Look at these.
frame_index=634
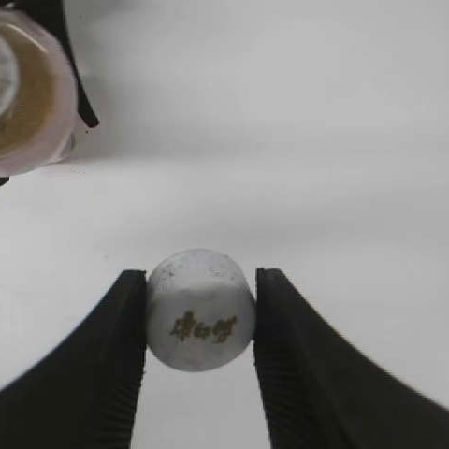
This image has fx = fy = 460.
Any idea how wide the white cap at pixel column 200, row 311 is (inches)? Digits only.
1.0

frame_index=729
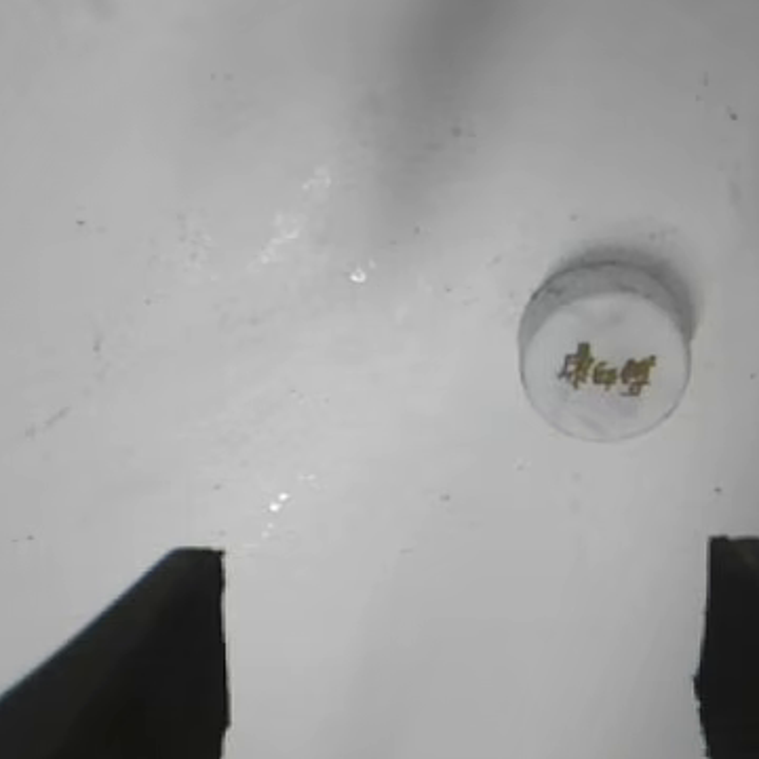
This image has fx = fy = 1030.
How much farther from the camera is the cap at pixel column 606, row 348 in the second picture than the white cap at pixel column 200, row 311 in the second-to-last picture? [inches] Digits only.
2.4

